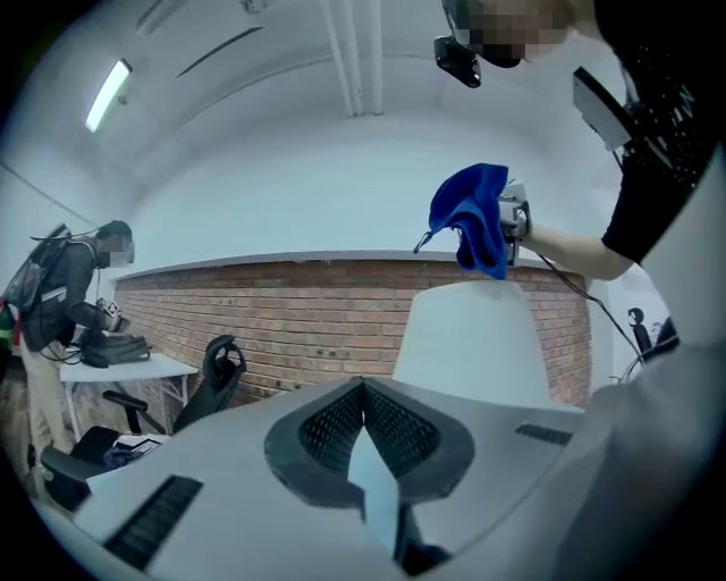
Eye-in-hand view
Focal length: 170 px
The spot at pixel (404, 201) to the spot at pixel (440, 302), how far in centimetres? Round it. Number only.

80

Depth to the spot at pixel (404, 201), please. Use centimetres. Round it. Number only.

81

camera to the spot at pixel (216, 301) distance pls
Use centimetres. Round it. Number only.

90

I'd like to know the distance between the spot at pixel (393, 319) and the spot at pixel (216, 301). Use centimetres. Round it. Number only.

109

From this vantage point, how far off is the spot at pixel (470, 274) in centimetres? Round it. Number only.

83

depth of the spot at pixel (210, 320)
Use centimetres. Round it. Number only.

87

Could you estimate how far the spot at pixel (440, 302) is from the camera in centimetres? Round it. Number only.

18

